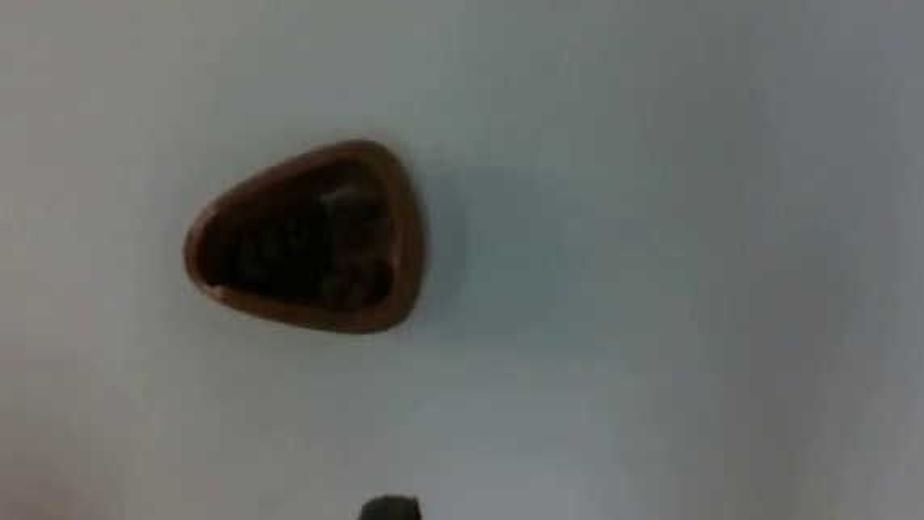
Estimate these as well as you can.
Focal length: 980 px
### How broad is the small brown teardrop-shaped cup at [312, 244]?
It measures about 93 millimeters.

